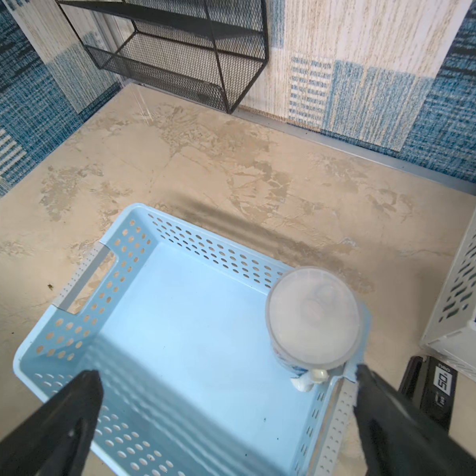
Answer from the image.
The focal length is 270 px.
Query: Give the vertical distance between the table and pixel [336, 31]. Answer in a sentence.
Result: Its height is 13.7 centimeters.
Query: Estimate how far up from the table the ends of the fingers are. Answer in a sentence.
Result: The tips are 23.4 centimeters up.
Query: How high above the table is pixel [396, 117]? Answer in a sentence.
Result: Its height is 4.3 centimeters.
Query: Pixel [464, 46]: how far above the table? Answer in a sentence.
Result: Its height is 14.1 centimeters.
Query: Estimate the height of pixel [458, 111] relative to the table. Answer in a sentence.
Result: Its height is 7.1 centimeters.
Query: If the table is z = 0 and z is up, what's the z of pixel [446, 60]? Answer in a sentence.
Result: Its height is 12.4 centimeters.
